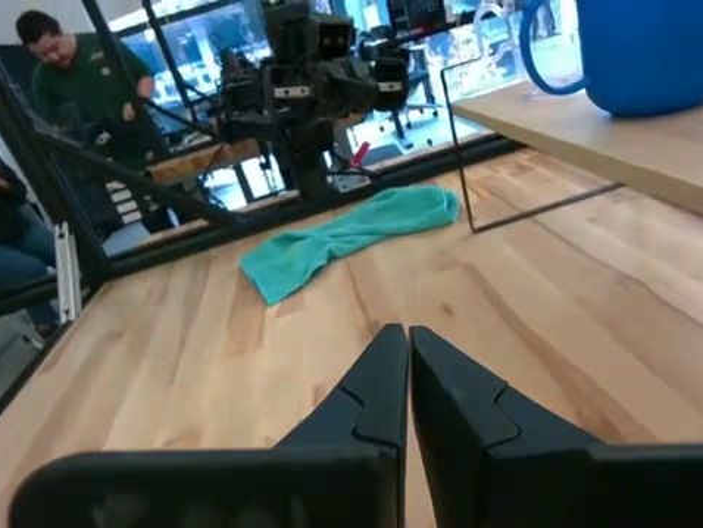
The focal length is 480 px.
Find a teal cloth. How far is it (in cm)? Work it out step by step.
Pixel: (346, 243)
Edge pixels: (251, 281), (448, 190)
Apparent size = √((448 − 251)² + (281 − 190)²) = 217 px
Physical size ≈ 26.9 cm
Distance from the camera = focal length × physical size / apparent size = 480 × 26.9 / 217 = 59.5 cm
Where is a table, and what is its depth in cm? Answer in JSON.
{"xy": [227, 353], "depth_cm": 45.9}
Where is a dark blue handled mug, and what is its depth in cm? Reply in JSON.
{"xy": [639, 52], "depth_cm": 25.6}
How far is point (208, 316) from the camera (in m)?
0.540
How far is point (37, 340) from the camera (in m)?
0.620
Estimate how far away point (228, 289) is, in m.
0.592
